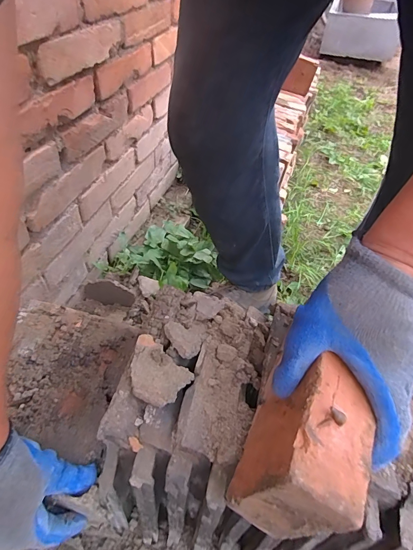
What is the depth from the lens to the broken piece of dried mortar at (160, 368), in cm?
37.7
